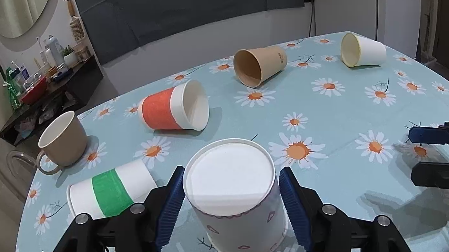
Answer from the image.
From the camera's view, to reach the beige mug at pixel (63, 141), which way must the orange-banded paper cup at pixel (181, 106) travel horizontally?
Left
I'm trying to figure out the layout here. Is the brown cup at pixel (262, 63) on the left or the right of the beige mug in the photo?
Right
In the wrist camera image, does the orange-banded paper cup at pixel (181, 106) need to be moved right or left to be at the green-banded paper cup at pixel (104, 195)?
Left
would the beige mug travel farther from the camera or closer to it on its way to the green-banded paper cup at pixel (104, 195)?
Closer
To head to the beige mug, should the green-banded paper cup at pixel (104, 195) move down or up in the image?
Up
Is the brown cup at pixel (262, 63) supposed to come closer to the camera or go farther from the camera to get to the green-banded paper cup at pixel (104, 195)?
Closer
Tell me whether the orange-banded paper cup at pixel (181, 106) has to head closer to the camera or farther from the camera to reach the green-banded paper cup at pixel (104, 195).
Closer
